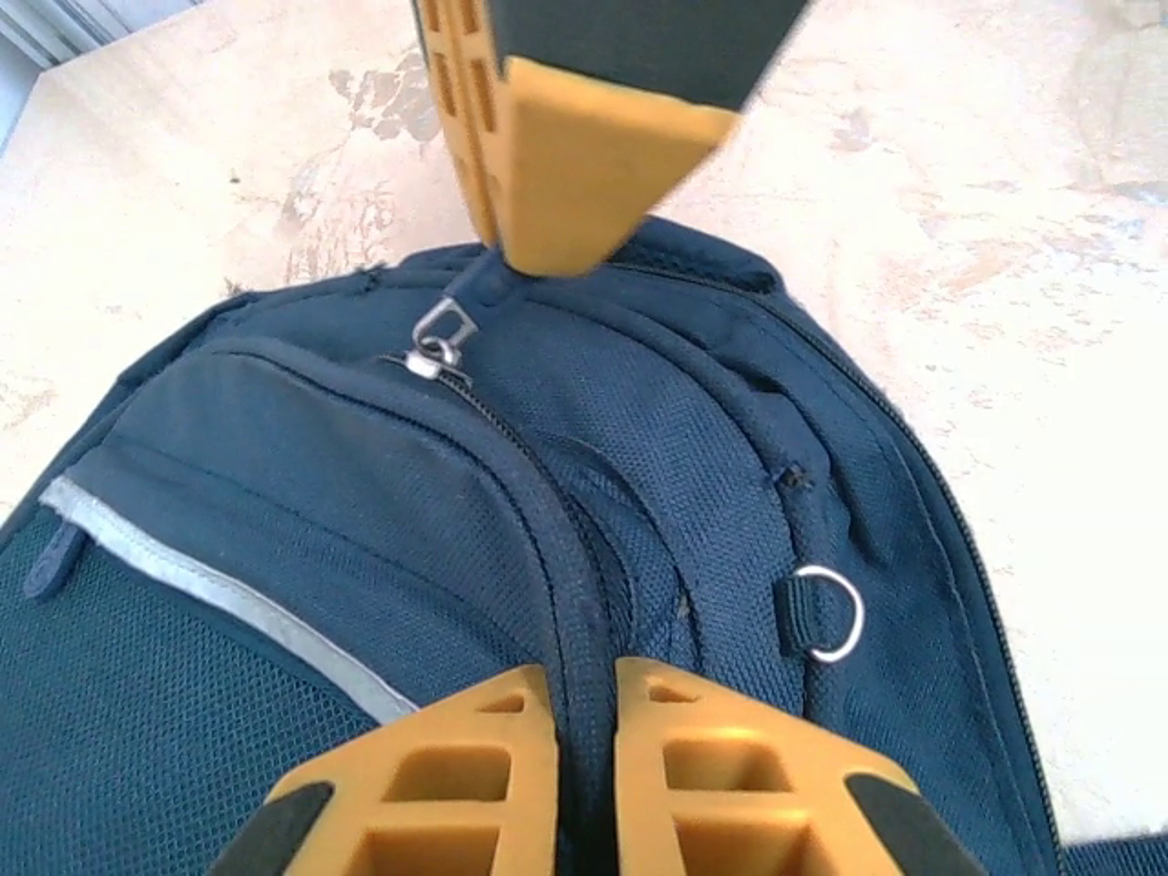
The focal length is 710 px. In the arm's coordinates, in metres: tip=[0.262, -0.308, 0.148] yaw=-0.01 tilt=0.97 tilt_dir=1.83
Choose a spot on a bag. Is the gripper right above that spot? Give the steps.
Bag: pixel (730, 457)
Where the gripper would land: (743, 747)
Gap right in the picture: about 0.018 m
Gap up in the picture: about 0.046 m
Picture right, in the arm's axes = (cos(yaw), sin(yaw)) = (cos(-0.01), sin(-0.01)) = (1.000, -0.010)
Picture up, in the arm's axes = (-sin(yaw), cos(yaw)) = (0.010, 1.000)
Move = gap right * picture right + gap up * picture up = 0.018 * (1.000, -0.010) + 0.046 * (0.010, 1.000) = (0.018, 0.046) m
Target = tip + move = (0.262, -0.308) + (0.018, 0.046) = (0.280, -0.262) m
Distance to move = sqrt(0.018^2 + 0.046^2) = 0.049 m
Lined up (within 0.02 m)? 0.049 >= 0.02, so no
